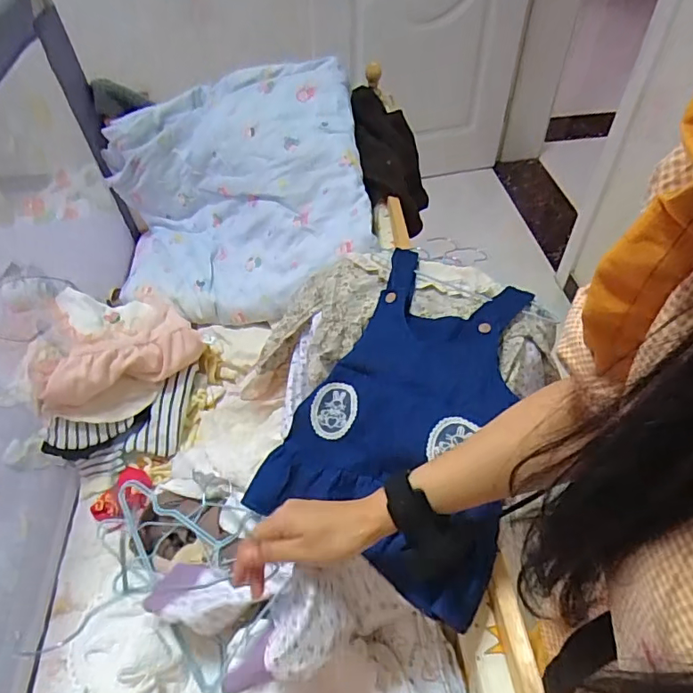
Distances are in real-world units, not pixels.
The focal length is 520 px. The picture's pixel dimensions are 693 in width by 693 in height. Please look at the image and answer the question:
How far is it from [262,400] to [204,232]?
466 millimetres

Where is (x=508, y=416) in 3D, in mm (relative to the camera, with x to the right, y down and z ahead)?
(133, 58, 431)

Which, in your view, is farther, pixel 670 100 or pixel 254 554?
pixel 670 100

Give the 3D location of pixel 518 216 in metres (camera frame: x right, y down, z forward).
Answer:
(0.676, -0.508, 2.047)

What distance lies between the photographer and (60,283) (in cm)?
108.7

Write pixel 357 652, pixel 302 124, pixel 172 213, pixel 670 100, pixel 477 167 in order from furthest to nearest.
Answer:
pixel 477 167 > pixel 670 100 > pixel 172 213 > pixel 302 124 > pixel 357 652

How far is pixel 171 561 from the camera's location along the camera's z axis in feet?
2.397

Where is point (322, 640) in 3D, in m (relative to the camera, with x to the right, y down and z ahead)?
(-0.021, 0.260, 0.462)

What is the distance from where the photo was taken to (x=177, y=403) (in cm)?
88.6

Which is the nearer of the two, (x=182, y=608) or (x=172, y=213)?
(x=182, y=608)

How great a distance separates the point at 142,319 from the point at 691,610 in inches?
33.09

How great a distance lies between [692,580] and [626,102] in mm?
1488

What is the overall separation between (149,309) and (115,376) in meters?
0.151

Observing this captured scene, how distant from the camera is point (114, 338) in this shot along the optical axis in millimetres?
836

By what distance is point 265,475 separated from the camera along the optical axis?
2.289 ft

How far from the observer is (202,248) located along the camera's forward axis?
3.559ft

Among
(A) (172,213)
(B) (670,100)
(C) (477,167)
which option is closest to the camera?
(A) (172,213)

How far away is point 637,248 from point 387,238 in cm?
73.5

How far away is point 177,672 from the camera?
0.648 metres

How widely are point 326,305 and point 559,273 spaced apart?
4.195ft

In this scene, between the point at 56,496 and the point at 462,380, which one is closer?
the point at 462,380

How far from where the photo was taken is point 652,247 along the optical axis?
0.205 metres

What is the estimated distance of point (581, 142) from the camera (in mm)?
2307
